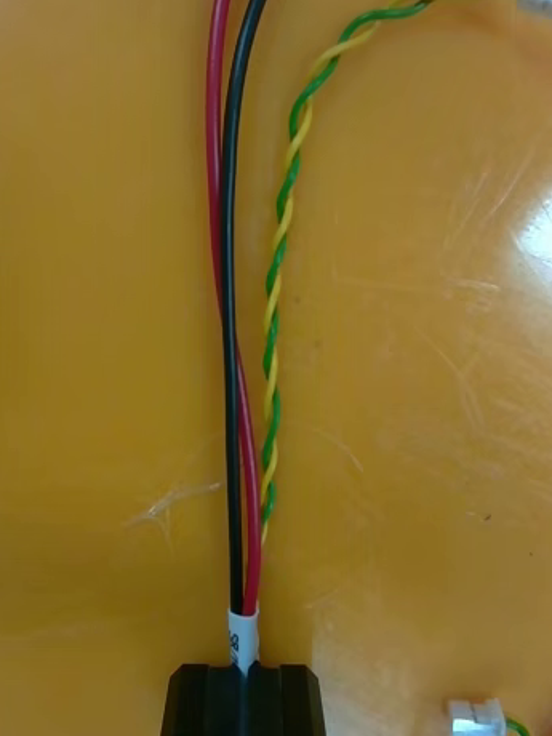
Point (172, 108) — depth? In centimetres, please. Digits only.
8.2
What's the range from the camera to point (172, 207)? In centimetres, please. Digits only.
8.5
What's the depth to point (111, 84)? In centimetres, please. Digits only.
8.1
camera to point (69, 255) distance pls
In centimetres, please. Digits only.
8.5
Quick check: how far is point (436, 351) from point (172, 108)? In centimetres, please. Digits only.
4.9
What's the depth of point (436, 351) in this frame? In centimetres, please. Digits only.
9.2
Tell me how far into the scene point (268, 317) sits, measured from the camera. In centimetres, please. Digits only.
8.8
